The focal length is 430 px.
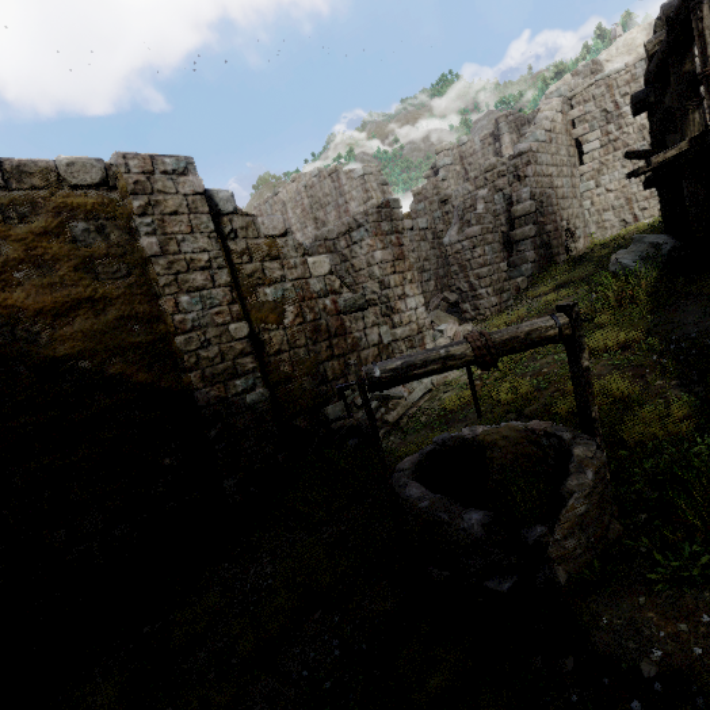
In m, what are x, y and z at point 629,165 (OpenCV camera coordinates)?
(12.49, -8.58, 19.45)

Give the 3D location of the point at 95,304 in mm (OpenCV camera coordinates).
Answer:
(-4060, -787, 7086)

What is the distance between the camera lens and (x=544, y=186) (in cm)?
1814

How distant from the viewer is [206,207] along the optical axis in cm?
812

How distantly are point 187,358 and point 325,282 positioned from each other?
3774 millimetres

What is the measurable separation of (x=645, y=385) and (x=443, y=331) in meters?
7.83

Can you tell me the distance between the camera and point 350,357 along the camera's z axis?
1038cm

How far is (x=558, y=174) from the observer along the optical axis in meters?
19.3

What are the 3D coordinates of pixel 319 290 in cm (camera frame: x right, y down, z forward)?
(-80, -145, 998)

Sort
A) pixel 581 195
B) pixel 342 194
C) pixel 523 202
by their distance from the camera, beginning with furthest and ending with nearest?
pixel 342 194 → pixel 581 195 → pixel 523 202

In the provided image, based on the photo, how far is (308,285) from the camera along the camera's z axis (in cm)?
980

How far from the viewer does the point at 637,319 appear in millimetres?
7037

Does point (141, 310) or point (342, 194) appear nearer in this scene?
point (141, 310)

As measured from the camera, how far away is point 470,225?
14.0 meters

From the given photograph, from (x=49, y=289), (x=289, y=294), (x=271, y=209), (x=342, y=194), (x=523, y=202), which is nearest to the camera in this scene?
(x=49, y=289)

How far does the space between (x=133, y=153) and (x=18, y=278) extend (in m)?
2.65

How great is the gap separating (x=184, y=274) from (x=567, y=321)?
6291mm

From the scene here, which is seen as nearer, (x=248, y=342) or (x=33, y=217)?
(x=33, y=217)

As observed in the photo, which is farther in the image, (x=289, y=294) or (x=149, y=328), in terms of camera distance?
(x=289, y=294)

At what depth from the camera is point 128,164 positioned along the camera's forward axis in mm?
7349

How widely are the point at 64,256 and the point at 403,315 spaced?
282 inches

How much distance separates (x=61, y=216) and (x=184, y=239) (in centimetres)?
174

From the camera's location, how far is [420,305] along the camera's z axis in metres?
11.7
